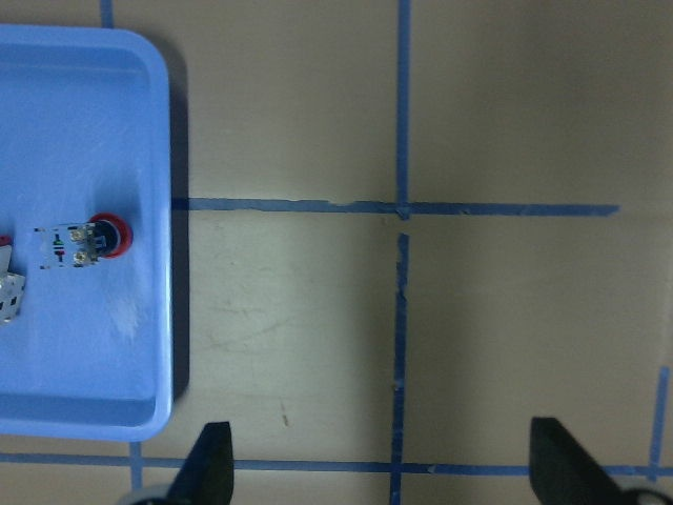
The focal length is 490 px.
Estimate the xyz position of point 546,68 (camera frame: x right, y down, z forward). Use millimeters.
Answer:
(168, -151, 396)

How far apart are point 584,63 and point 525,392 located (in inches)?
11.26

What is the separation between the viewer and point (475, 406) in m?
0.444

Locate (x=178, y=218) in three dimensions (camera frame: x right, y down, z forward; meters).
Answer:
(-0.137, -0.031, 0.414)

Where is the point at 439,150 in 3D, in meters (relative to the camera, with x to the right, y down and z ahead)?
(0.083, -0.086, 0.406)

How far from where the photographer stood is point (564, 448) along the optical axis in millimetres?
124

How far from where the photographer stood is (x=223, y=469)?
13.7 cm

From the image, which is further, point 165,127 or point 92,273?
point 92,273

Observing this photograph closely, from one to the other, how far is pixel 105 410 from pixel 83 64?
290mm

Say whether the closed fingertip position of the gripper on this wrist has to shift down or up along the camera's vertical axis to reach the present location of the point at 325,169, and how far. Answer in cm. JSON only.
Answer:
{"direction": "up", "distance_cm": 12.8}

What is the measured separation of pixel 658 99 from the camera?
40.0 centimetres

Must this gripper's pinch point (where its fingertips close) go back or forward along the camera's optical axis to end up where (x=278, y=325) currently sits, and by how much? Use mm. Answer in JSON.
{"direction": "forward", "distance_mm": 270}

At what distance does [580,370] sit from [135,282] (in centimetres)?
40.2

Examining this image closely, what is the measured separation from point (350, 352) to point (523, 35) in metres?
0.301

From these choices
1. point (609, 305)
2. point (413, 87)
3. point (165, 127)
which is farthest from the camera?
point (609, 305)

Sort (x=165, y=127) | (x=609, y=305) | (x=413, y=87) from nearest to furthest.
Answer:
(x=165, y=127)
(x=413, y=87)
(x=609, y=305)

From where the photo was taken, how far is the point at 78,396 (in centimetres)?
43.5

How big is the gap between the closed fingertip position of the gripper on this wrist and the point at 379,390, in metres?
0.289

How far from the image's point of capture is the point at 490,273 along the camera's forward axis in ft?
1.389

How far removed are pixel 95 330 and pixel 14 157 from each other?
160mm

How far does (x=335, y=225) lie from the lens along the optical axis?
1.364 ft

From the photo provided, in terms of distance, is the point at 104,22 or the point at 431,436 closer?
the point at 104,22

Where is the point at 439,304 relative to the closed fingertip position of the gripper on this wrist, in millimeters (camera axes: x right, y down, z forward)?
(75, -13, 267)

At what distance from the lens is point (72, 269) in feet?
1.372

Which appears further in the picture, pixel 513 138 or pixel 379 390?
pixel 379 390

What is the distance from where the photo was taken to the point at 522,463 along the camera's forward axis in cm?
45.4

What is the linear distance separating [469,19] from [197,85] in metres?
0.225
